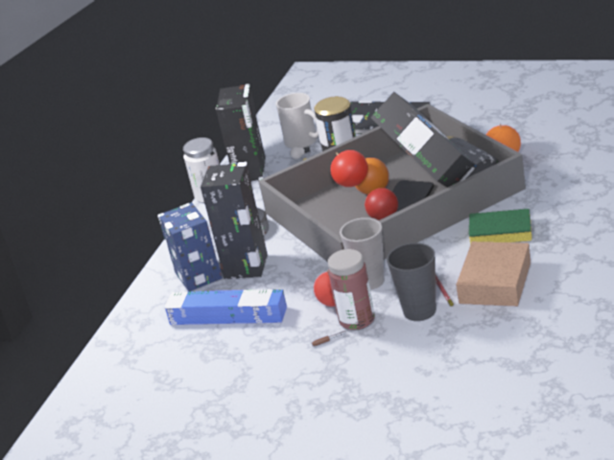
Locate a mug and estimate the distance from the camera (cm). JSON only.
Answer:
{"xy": [296, 120], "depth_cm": 271.4}

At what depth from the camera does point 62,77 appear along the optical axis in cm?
559.8

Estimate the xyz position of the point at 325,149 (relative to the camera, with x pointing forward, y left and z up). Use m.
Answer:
(2.679, -0.038, 0.163)

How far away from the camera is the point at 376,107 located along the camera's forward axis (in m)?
2.815

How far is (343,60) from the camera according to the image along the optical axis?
5243 mm

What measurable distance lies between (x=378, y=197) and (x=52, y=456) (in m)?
0.753

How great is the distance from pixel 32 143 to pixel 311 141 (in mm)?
2605

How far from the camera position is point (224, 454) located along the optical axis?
1985mm

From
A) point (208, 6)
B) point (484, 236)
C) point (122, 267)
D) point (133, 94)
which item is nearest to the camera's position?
point (484, 236)

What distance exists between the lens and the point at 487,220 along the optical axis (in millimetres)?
2347

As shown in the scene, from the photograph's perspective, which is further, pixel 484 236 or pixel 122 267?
pixel 122 267

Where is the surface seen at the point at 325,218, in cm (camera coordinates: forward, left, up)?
(249.1, -3.5, 2.1)

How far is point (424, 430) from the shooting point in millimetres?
1951

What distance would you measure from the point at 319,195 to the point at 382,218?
201 mm

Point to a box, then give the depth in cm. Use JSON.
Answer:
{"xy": [226, 307], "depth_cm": 224.6}

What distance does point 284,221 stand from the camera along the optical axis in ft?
8.134

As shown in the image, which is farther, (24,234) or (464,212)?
(24,234)

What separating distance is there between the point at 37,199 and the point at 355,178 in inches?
99.03

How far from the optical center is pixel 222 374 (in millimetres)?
2152
